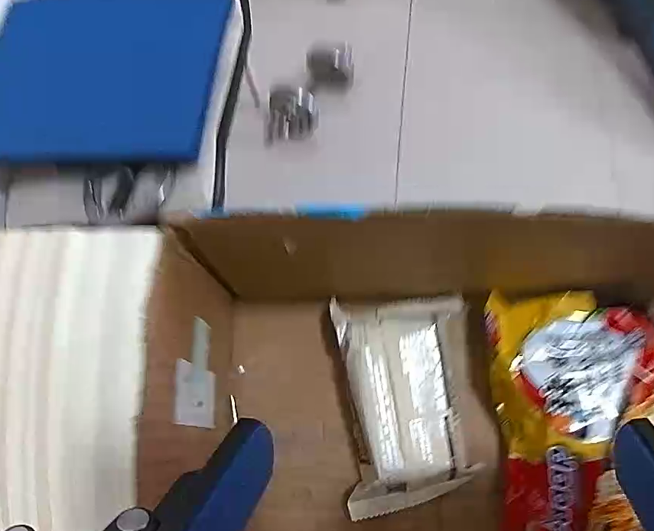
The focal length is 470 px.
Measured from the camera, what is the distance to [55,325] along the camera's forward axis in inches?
14.35

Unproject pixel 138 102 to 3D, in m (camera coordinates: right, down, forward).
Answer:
(-0.321, -0.262, 0.697)

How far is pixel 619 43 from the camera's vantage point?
1396 millimetres

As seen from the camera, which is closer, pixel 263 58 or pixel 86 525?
pixel 86 525

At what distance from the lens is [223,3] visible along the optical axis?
746 mm

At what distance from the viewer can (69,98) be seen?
2.250 ft

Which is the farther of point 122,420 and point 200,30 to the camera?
point 200,30

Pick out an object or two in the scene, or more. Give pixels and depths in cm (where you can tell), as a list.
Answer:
- blue weight bench (652, 30): 117.9 cm
- noodle pack (571, 422): 29.2 cm
- box (437, 246)
- white packet (404, 397)
- blue-cushioned seat (102, 76): 69.7 cm

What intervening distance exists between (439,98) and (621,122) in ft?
2.063

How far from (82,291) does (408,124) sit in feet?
3.719

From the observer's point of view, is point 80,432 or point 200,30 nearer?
point 80,432

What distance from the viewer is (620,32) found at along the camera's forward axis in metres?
1.417

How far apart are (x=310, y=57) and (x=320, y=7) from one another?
30.2 centimetres

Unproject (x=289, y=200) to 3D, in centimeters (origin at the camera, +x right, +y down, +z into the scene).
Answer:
(-10.4, -17.3, 125.4)

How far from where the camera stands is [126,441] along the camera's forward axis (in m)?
0.331

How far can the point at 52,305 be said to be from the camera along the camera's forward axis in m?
0.371

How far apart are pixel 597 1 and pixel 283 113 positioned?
4.517 ft

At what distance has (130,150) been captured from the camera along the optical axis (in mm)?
684
